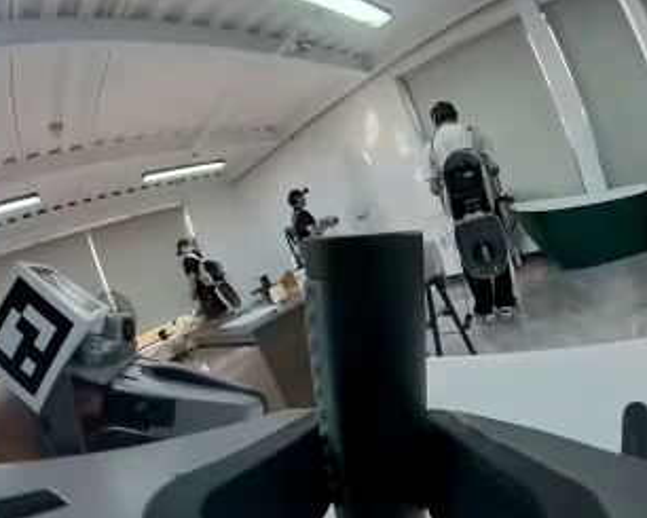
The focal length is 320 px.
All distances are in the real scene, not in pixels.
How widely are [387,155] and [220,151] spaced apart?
293.5 centimetres

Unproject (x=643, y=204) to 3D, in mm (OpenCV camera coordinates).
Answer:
(2548, -453, 1791)

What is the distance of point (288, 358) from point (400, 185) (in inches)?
120.78

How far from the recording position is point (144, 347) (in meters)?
5.49

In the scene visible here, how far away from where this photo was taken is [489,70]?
2.98 metres

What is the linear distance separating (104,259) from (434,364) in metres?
6.07

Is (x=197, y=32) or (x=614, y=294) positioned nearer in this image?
(x=614, y=294)

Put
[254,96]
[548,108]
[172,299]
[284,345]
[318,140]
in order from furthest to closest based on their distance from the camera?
[172,299] > [318,140] > [254,96] > [548,108] > [284,345]

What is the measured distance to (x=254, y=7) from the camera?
2220mm

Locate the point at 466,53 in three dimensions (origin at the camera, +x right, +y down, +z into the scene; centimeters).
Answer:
(158.5, -241.1, 309.3)

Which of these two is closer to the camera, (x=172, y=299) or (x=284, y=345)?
(x=284, y=345)

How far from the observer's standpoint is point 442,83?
3.40 metres

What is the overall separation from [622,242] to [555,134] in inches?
55.05

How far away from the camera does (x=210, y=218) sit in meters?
6.70

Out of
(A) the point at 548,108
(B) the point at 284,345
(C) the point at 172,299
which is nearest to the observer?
(B) the point at 284,345

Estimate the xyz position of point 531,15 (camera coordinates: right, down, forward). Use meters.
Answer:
(2.050, -2.553, 2.380)

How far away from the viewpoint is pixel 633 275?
170.7cm

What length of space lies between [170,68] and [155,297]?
431.5 centimetres

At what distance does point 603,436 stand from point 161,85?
3.94 metres

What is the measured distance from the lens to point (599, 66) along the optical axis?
7.030ft

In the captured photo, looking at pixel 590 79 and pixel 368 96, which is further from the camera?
pixel 368 96

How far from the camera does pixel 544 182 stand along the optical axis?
114.63 inches

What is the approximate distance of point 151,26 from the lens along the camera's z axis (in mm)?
1937
